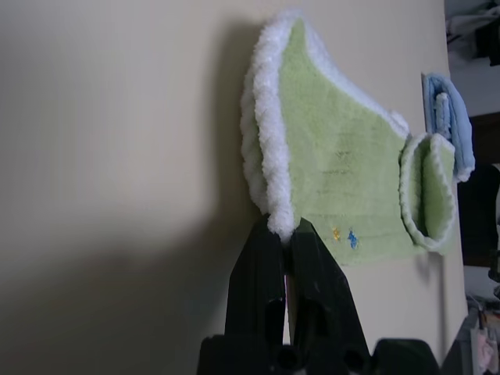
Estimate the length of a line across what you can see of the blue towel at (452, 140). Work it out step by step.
Actual span ≈ 17.6 cm
Opposite edges: (432, 73), (465, 180)
Span in the image = sqrt((465 - 432)^2 + (180 - 73)^2) = 112 px
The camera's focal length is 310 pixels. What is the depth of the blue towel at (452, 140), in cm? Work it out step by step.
Depth = focal length * actual span / span in the image = 310 * 17.6 / 112 = 48.7 cm
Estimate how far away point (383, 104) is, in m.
0.31
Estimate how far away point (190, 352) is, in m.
0.11
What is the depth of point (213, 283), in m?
0.12
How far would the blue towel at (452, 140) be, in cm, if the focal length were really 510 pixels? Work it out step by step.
Depth = focal length * actual span / span in the image = 510 * 17.6 / 112 = 80.1 cm
